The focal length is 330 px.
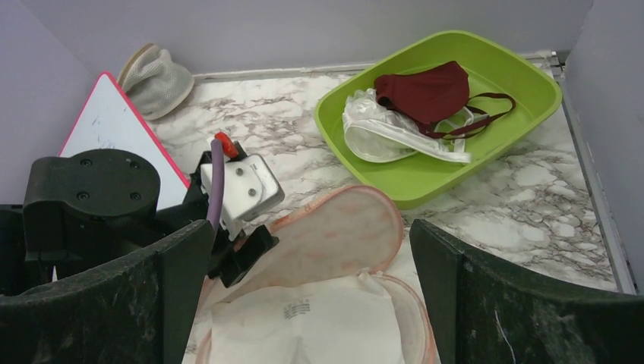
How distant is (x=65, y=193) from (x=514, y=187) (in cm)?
56.0

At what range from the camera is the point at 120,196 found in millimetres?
202

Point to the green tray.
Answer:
[335,145]

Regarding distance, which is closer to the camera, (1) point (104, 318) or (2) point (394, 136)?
(1) point (104, 318)

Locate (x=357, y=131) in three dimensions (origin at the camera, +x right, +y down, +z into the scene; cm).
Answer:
(5.4, -8.7, 54.3)

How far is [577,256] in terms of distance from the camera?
0.448 metres

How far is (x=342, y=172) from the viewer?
0.602m

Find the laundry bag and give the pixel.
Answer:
[335, 231]

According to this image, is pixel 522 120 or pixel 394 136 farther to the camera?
pixel 522 120

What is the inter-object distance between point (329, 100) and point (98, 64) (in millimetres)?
713

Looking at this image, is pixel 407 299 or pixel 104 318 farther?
pixel 407 299

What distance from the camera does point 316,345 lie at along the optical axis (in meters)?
0.410

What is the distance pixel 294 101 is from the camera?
729 millimetres

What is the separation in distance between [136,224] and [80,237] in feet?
0.106

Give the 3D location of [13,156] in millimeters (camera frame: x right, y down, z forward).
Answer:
(-713, -64, 746)

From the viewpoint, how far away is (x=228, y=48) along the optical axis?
2.568ft

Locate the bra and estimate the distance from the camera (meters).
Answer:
[311, 322], 0.423 meters

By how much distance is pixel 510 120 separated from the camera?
0.579m

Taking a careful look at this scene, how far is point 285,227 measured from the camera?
15.27 inches

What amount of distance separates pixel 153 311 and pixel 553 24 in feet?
2.632
